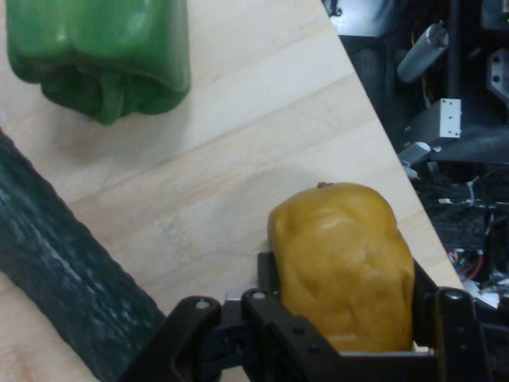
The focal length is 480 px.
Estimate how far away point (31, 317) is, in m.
0.222
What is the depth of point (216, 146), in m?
0.227
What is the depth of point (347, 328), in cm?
15.4
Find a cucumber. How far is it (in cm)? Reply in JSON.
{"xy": [56, 279], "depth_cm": 18.7}
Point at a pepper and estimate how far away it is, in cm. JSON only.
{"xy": [99, 52], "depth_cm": 16.5}
